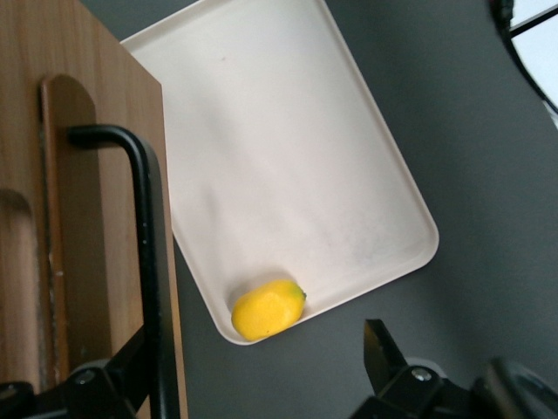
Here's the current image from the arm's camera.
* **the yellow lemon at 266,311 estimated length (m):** 0.083
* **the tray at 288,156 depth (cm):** 38.7
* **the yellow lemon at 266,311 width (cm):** 5.2
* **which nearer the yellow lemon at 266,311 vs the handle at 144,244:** handle
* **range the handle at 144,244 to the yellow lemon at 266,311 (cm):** 24.2
